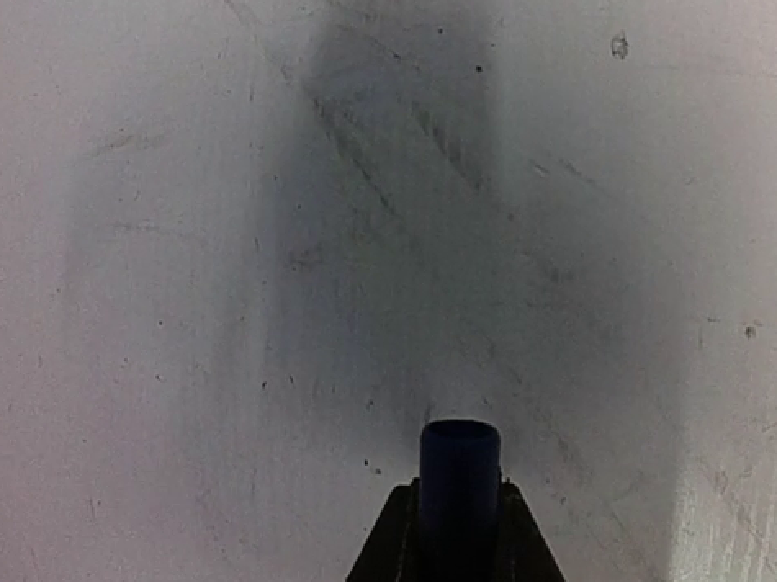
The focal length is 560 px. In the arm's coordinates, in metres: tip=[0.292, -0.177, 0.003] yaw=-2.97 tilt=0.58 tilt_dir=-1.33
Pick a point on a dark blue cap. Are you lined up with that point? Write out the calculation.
Dark blue cap: pixel (460, 470)
Going straight down, the gripper lands at: (464, 486)
Offset right in the picture ~ 0.000 m
Offset up in the picture ~ 0.014 m
Picture right, in the arm's axes = (cos(yaw), sin(yaw)) = (cos(-2.97), sin(-2.97)) = (-0.985, -0.171)
Picture up, in the arm's axes = (-sin(yaw), cos(yaw)) = (0.171, -0.985)
Move = offset right * picture right + offset up * picture up = 0.000 * (-0.985, -0.171) + 0.014 * (0.171, -0.985) = (0.002, -0.014) m
New position = tip + move = (0.292, -0.177) + (0.002, -0.014) = (0.294, -0.191) m
Distance to move = sqrt(0.002**2 + (-0.014)**2) = 0.014 m
Lined up (within 0.02 m)? 0.014 < 0.02, so yes
